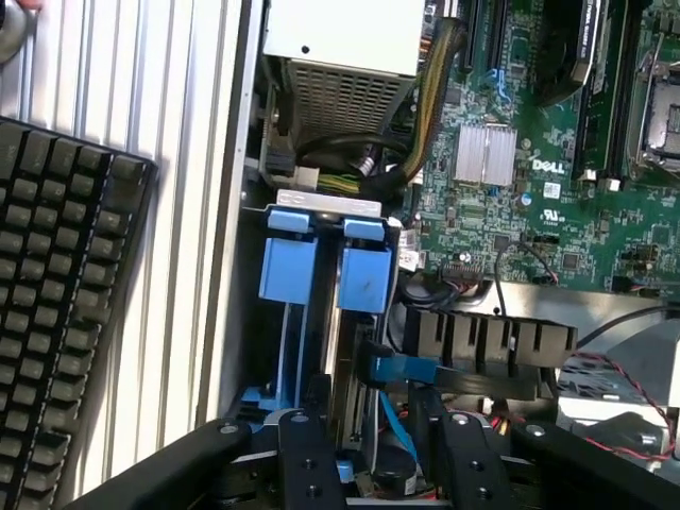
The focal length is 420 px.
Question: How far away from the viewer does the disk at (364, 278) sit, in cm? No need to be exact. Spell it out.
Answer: eighteen centimetres

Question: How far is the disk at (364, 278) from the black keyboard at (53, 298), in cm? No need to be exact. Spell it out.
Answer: twenty-four centimetres

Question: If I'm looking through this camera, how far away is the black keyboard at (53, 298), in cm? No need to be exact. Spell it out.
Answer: twenty-nine centimetres

